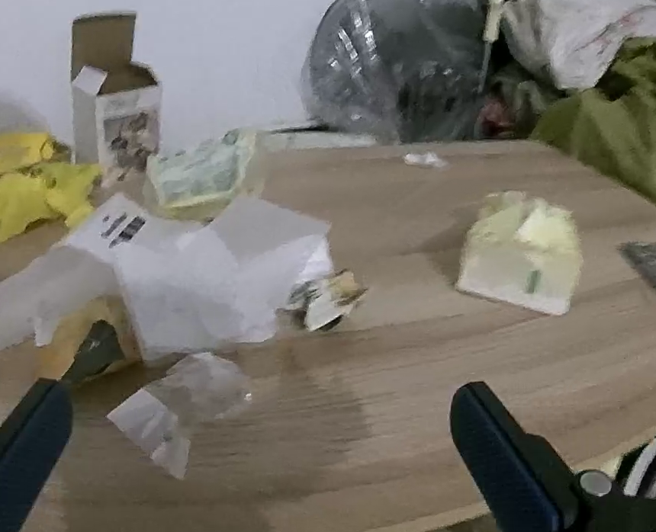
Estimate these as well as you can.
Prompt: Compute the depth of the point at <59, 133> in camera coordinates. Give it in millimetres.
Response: 738 millimetres

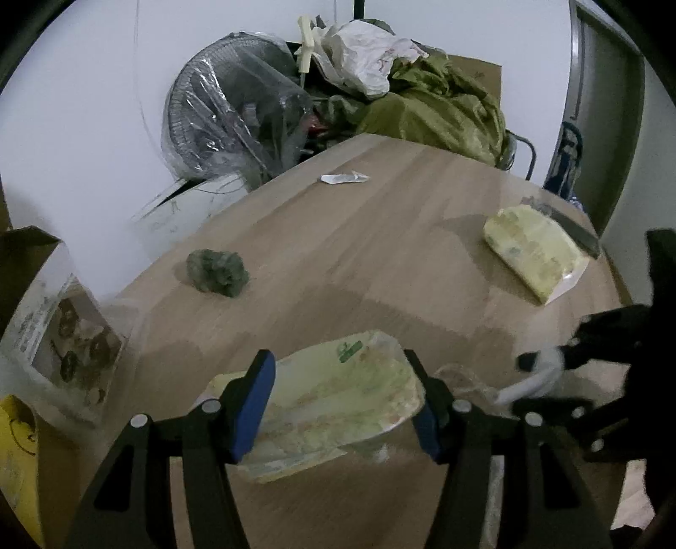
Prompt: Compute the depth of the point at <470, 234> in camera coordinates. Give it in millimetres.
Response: 289 millimetres

